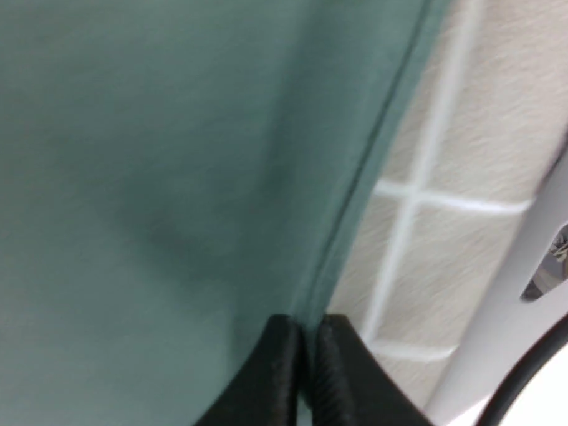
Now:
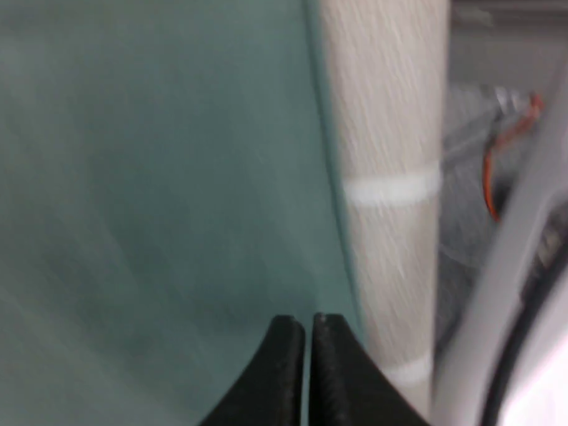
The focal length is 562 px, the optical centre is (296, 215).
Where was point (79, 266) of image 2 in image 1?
[151, 195]
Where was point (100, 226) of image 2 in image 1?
[186, 163]
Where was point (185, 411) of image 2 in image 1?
[208, 352]
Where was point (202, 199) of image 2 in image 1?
[300, 161]
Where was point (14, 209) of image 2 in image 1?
[102, 124]
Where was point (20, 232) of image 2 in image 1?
[100, 148]
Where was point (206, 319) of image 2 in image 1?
[259, 274]
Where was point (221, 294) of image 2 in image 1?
[283, 255]
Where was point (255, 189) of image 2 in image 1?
[355, 165]
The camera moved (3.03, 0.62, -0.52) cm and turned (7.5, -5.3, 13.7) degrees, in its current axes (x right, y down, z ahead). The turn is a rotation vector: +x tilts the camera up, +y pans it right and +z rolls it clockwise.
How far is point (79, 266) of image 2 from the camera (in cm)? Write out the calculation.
In image 1: (151, 195)
Lens distortion: small
Corrected for the turn = (151, 195) rotated by (-7.5, 5.3, -13.7) degrees = (212, 296)
Shift in x = 212 - 79 = 133 px
Pixels from centre = 212 - 296 = -84 px
Depth = (focal length × move right - pixels from centre × move ahead) / shift = (562 × 3.03 - (-84) × (-0.52)) / 133 = (1702.86 - 43.68) / 133 = 1659.18 / 133 = 12.5 cm
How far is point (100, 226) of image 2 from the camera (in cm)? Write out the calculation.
In image 1: (186, 163)
Lens distortion: small
Corrected for the turn = (186, 163) rotated by (-7.5, 5.3, -13.7) degrees = (239, 257)
Shift in x = 239 - 100 = 139 px
Pixels from centre = 239 - 296 = -57 px
Depth = (focal length × move right - pixels from centre × move ahead) / shift = (562 × 3.03 - (-57) × (-0.52)) / 139 = (1702.86 - 29.64) / 139 = 1673.22 / 139 = 12.0 cm
